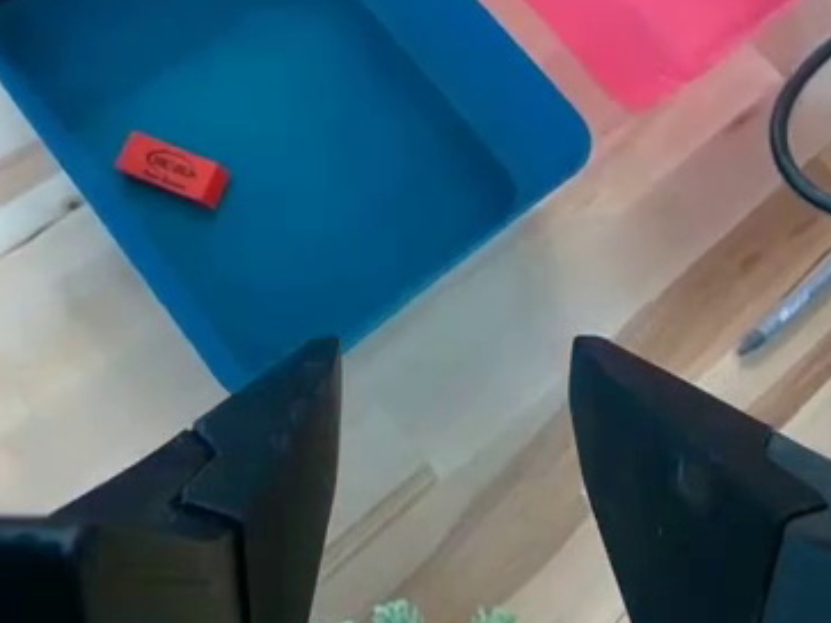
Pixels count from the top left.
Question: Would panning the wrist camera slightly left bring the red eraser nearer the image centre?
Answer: yes

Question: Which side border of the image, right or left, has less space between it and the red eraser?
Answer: left

